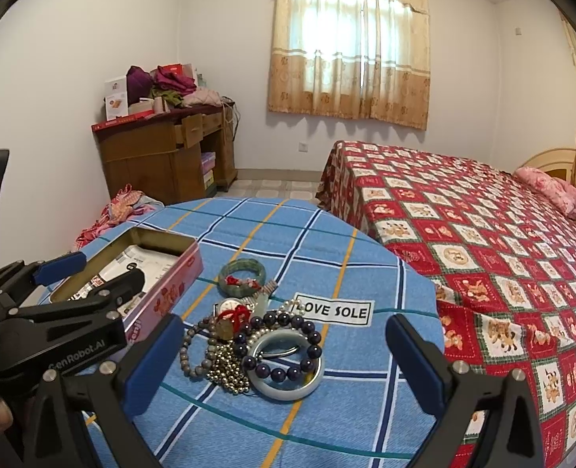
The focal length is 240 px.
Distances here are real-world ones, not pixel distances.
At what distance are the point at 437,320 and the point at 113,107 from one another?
161.2 centimetres

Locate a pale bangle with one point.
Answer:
(285, 385)

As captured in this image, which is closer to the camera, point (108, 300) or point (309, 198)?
point (108, 300)

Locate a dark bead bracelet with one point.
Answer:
(281,349)

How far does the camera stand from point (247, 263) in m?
0.332

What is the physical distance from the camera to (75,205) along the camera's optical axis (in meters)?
0.956

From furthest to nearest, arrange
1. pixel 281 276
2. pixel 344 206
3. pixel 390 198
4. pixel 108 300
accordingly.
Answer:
1. pixel 344 206
2. pixel 390 198
3. pixel 281 276
4. pixel 108 300

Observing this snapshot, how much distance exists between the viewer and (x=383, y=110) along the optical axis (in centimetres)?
184.2

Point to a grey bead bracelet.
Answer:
(189,357)

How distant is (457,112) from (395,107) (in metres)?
0.711

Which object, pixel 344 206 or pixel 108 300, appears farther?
pixel 344 206

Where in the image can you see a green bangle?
(242, 275)

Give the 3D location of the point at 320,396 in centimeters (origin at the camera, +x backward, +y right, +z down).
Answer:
(-17.9, 3.0, 14.3)

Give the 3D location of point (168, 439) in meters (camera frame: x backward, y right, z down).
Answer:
(-0.127, -0.099, 0.169)

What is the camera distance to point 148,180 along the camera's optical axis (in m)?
1.201

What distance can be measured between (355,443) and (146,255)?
15.18 inches

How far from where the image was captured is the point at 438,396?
0.054 meters

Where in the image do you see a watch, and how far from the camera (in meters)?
(230, 305), 0.263 meters

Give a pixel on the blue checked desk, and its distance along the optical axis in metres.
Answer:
(329, 412), 0.161 metres

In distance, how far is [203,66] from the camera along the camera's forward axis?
1.777 meters

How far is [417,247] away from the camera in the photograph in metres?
0.399

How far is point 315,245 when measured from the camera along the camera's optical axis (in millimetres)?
368

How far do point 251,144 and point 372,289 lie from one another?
220.3 cm
